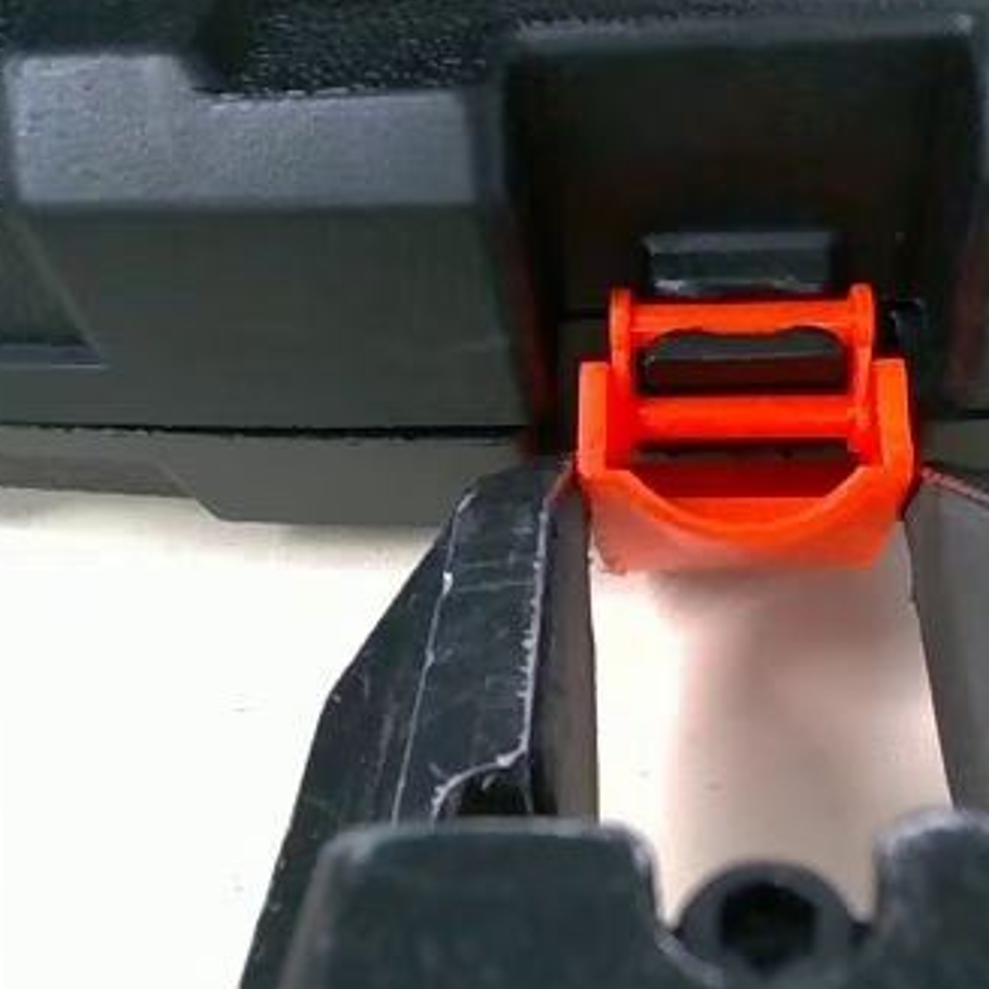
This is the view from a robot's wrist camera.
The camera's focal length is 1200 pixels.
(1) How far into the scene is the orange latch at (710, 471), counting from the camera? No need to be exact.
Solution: 11 cm
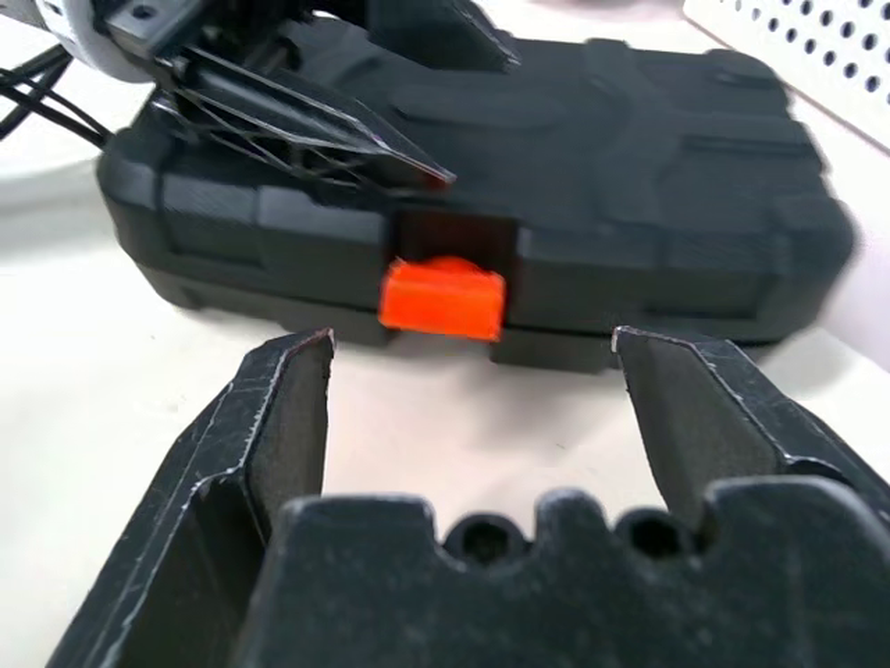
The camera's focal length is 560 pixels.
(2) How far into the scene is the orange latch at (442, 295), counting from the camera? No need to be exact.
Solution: 15 cm
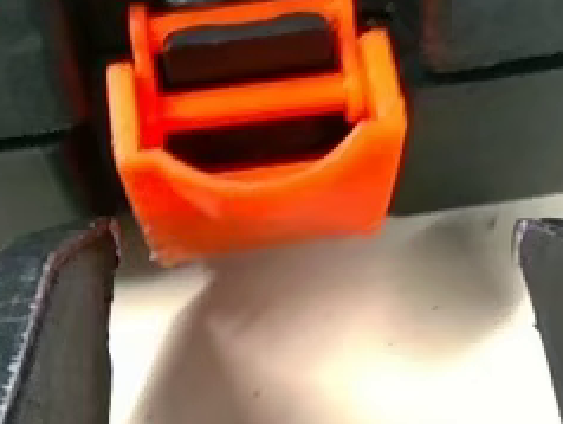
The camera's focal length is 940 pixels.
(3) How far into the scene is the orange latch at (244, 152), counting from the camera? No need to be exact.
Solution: 10 cm
